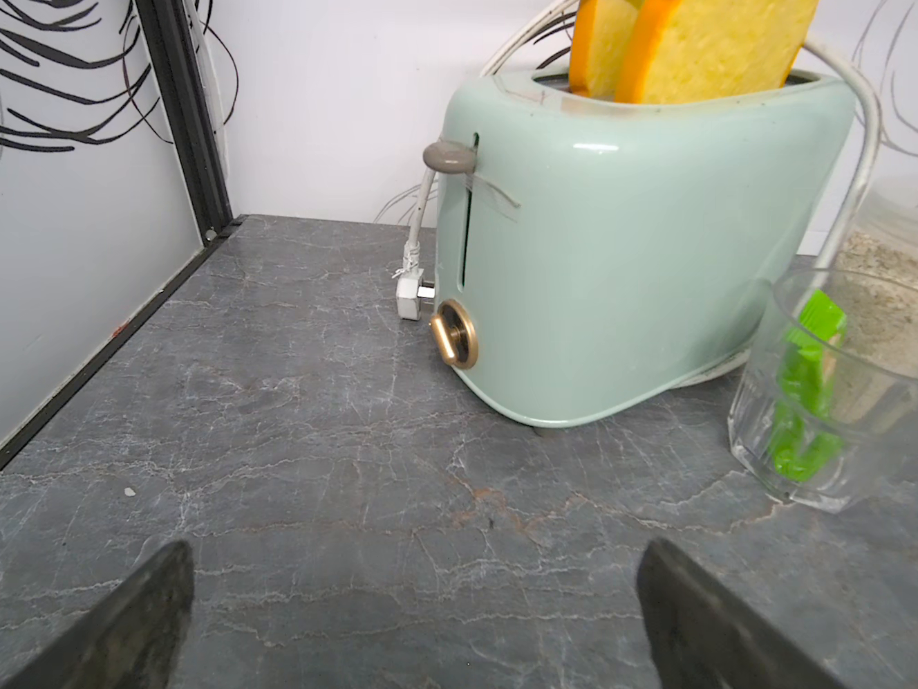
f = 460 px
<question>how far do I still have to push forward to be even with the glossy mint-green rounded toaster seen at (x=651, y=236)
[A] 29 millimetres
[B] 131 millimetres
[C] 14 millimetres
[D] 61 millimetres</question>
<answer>B</answer>
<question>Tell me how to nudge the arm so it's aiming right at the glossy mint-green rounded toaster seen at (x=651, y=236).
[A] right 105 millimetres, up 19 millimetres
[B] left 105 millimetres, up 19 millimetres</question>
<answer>A</answer>
